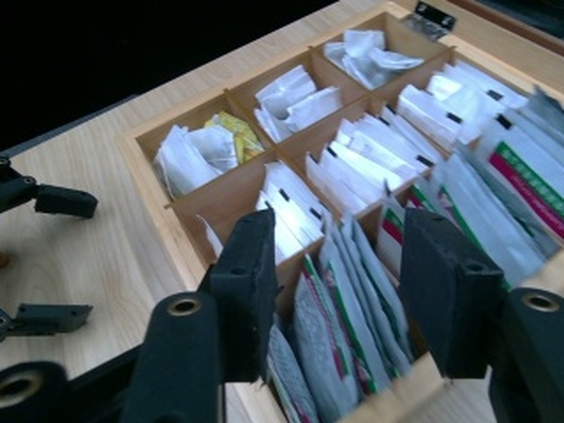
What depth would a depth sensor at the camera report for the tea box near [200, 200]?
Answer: I'd estimate 22 centimetres.
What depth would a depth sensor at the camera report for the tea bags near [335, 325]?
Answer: I'd estimate 16 centimetres.
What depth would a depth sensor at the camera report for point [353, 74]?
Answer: I'd estimate 26 centimetres.
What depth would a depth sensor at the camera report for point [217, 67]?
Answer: I'd estimate 41 centimetres.
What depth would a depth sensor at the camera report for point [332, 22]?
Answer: I'd estimate 42 centimetres.
